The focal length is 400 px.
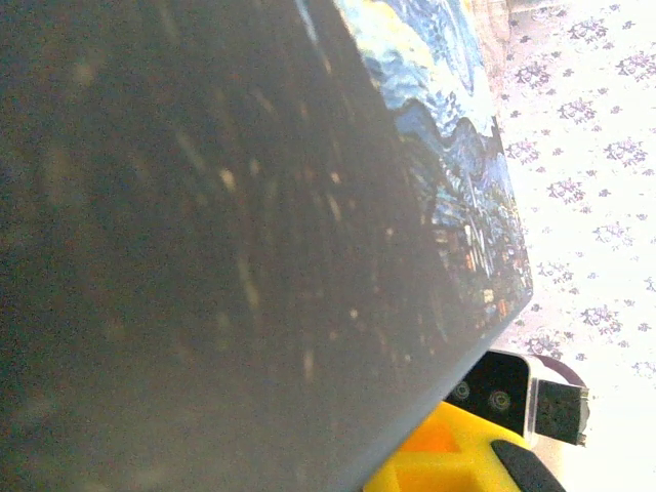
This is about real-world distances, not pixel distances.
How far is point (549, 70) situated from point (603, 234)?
258mm

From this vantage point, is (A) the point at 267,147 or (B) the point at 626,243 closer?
(A) the point at 267,147

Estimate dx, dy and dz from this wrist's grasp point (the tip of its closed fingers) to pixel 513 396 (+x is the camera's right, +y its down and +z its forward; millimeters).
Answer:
(76, 29, 79)

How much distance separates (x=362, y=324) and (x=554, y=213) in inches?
24.45

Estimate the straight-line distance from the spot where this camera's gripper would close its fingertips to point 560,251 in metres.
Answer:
0.591

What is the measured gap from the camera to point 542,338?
1.929ft

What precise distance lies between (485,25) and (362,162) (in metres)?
0.488

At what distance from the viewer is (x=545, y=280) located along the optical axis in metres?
0.590

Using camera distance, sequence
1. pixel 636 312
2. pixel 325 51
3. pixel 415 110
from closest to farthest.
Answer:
pixel 325 51 → pixel 415 110 → pixel 636 312

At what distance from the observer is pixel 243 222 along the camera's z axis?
0.047 m

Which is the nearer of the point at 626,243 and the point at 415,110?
the point at 415,110

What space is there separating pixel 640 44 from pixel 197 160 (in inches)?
28.17

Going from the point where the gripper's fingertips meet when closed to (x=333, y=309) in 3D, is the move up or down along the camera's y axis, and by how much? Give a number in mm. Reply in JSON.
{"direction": "up", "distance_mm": 26}

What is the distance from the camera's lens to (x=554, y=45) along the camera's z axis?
1.969 feet

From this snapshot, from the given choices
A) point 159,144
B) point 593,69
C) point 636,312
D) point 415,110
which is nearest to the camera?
point 159,144

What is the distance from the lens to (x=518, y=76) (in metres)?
0.623

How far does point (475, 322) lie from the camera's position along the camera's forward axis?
9.4 cm

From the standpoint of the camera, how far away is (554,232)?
23.13 inches

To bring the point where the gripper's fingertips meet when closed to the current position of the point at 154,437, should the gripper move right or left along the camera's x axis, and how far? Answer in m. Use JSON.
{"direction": "left", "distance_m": 0.018}

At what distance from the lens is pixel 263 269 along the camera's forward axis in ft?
0.159

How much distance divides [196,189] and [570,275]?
2.102ft

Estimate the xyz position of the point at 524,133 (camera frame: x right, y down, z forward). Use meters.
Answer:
(0.294, -0.174, 0.615)

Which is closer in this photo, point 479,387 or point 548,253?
point 479,387

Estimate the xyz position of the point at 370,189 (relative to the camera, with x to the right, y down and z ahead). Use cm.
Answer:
(0.6, -1.0, 6.8)

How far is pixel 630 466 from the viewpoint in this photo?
52.6 centimetres

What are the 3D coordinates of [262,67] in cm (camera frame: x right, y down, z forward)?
(-0.9, -2.4, 5.3)

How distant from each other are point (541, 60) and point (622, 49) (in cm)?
10.1
